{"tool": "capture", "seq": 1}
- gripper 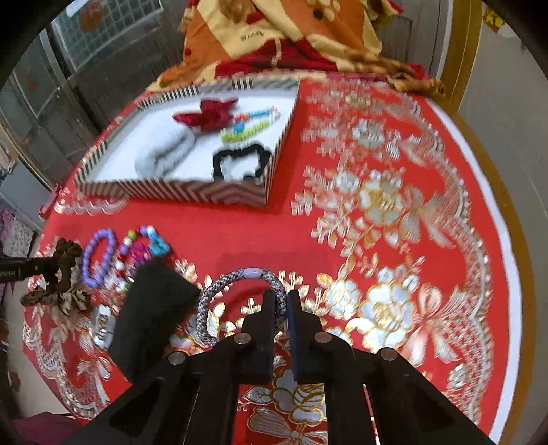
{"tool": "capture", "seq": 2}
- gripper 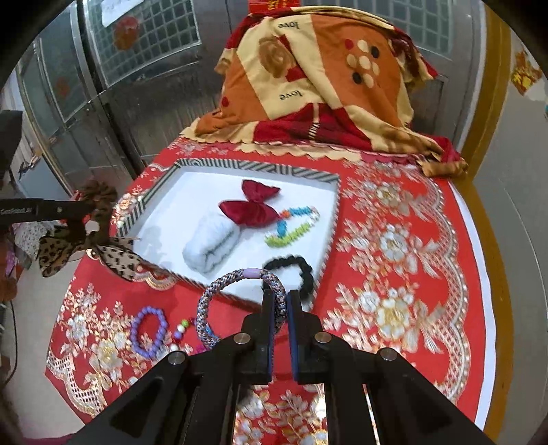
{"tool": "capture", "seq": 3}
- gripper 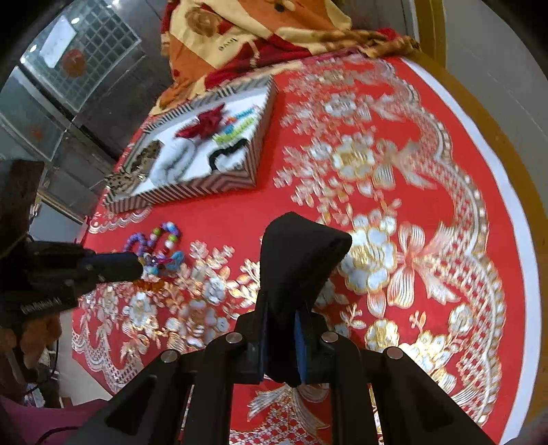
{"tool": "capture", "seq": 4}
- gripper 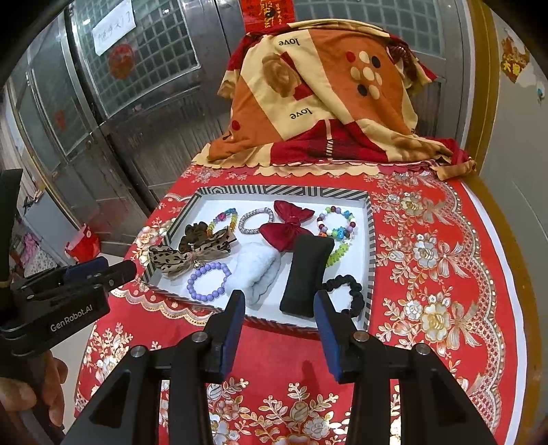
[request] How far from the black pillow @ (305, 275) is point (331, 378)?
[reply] 126 millimetres.
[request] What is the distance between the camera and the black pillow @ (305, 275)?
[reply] 242 millimetres.
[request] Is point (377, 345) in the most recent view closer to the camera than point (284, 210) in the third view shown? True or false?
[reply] True.
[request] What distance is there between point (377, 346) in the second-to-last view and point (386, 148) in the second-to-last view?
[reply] 195 millimetres.
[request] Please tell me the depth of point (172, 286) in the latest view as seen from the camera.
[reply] 308 millimetres.
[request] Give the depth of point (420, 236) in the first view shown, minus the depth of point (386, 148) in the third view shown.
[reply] -28 millimetres.
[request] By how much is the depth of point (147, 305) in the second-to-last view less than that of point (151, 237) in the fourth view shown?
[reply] 178 millimetres.
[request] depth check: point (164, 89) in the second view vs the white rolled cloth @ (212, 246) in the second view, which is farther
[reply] Point (164, 89) in the second view.
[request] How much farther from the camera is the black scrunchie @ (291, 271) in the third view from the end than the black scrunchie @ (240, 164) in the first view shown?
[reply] 50 millimetres.
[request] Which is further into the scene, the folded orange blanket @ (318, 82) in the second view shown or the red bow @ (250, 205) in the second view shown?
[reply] The folded orange blanket.
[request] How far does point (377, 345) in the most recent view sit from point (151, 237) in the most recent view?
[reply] 452 millimetres.
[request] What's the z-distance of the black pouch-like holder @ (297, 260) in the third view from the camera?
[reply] 109 millimetres.
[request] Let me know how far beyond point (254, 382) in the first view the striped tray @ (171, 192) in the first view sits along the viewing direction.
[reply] 130 millimetres.
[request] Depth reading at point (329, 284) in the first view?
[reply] 155 millimetres.
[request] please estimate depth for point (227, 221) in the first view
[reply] 188 millimetres.
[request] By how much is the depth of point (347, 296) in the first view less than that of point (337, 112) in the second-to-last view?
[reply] 87 millimetres.
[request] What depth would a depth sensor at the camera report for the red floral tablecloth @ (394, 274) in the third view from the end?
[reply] 251 millimetres.
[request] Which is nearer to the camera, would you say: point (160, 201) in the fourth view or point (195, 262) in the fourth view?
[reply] Point (195, 262) in the fourth view.
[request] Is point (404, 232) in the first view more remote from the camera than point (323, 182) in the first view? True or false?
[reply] False.
